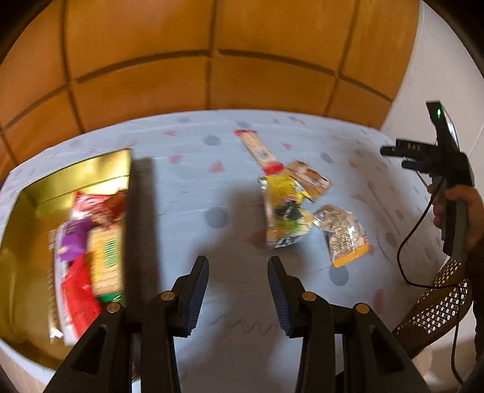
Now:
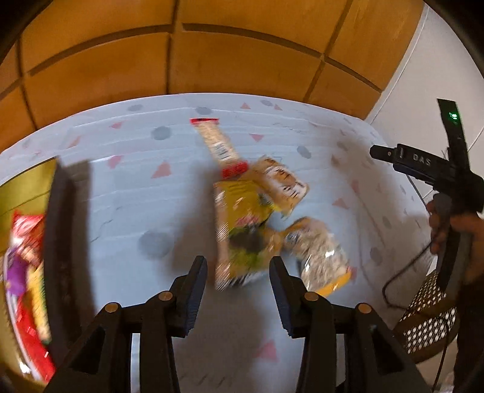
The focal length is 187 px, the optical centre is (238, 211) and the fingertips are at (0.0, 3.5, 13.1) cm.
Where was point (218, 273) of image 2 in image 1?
[267, 237]
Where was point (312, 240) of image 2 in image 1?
[336, 216]
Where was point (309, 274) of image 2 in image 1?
[335, 242]
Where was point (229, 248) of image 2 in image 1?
[275, 219]
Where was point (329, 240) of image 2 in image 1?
[349, 217]
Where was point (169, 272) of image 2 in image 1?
[229, 237]
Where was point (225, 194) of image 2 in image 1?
[268, 184]
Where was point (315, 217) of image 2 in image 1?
[337, 205]
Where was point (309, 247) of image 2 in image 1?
[333, 221]
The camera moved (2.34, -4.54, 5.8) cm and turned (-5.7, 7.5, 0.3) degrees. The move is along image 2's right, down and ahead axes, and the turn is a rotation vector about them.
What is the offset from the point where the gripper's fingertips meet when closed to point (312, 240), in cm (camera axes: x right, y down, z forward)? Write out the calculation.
Same point in image 1: (336, 216)
Lens distortion: large, but it has little effect on this depth
Without the rotation = (336, 216) rotated by (5.7, -7.5, -0.3) degrees = (307, 197)
Shift in y = 197 - 240 = -43 px
Pixels from centre = 197 - 211 = -14 px
Depth = (focal length * move down - pixels from centre * move ahead) / shift = (187 * (-4.54) - (-14) * 5.8) / (-43) = (-848.98 - (-81.2)) / (-43) = -767.78 / (-43) = 17.9 cm
Right of the camera ~ 7.7 cm
Down from the camera ~ 3.0 cm
Offset = (right, down, depth) - fingertips = (7.7, 3.0, 17.9) - (0.0, 3.5, 13.1) = (7.7, -0.5, 4.8) cm
Between the fingers? no
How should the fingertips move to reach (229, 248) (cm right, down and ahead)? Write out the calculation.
Same point in image 1: (275, 219)
Lens distortion: small
Without the rotation = (275, 219) rotated by (5.7, -7.5, -0.3) degrees = (250, 200)
Shift in y = 200 - 248 = -48 px
Pixels from centre = 200 - 211 = -11 px
Depth = (focal length * move down - pixels from centre * move ahead) / shift = (187 * (-4.54) - (-11) * 5.8) / (-48) = (-848.98 - (-63.8)) / (-48) = -785.18 / (-48) = 16.4 cm
Right of the camera = (x - centre x) * depth / focal length = (229 - 238) * 16.4 / 187 = -0.8 cm
Down from the camera = (y - centre y) * depth / focal length = (248 - 211) * 16.4 / 187 = 3.2 cm
Offset = (right, down, depth) - fingertips = (-0.8, 3.2, 16.4) - (0.0, 3.5, 13.1) = (-0.8, -0.3, 3.3) cm
Between the fingers? no
